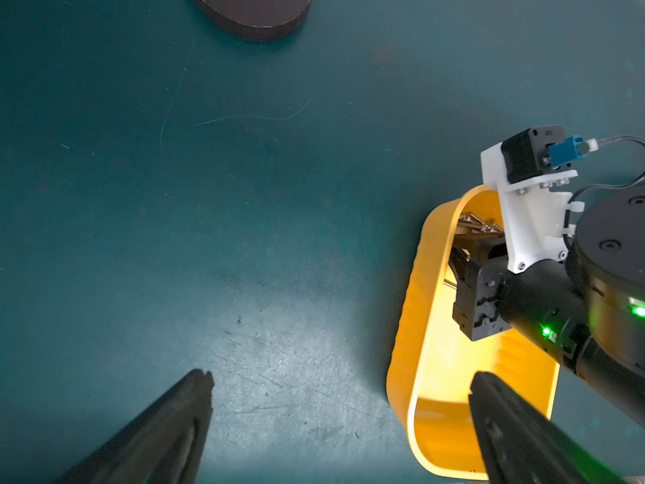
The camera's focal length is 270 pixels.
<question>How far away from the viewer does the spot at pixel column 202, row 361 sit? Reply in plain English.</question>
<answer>Depth: 0.240 meters.</answer>
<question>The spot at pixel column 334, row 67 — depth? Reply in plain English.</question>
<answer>The spot at pixel column 334, row 67 sits about 0.266 meters away.</answer>
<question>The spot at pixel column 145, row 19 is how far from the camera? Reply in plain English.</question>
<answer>0.230 meters.</answer>
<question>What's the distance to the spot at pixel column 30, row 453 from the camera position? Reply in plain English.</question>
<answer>The spot at pixel column 30, row 453 sits about 0.216 meters away.</answer>
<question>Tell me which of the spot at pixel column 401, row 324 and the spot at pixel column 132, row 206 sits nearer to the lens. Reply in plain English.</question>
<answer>Closer: the spot at pixel column 132, row 206</answer>
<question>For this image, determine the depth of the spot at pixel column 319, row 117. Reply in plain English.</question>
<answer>About 0.263 meters.</answer>
